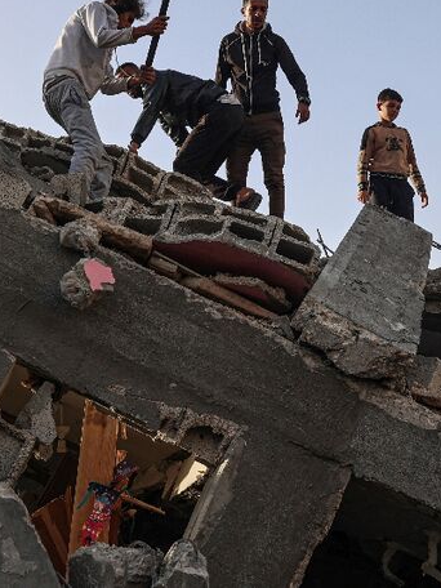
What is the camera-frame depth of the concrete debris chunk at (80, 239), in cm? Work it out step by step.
Opposite edges: (58, 236), (101, 236)
Actual size across the line of sight ≈ 21.2 cm
Size in pixels = 101 − 58 = 43 px
Focal length ≈ 1010 px
Depth = focal length × actual size ÷ size in pixels = 1010 × 21.2 ÷ 43 = 498.0 cm
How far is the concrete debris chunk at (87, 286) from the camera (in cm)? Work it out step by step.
Opposite edges: (62, 296), (111, 267)
Actual size across the line of sight ≈ 27.5 cm
Size in pixels = √((111 − 62)² + (296 − 267)²) = 57 px
Depth = focal length × actual size ÷ size in pixels = 1010 × 27.5 ÷ 57 = 487.3 cm
